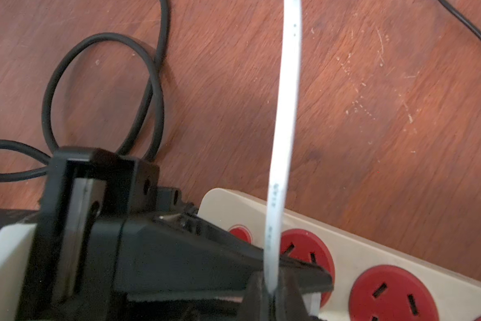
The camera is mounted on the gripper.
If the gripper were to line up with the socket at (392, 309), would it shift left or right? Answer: Right, no doubt.
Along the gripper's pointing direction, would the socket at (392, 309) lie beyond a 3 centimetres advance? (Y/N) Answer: N
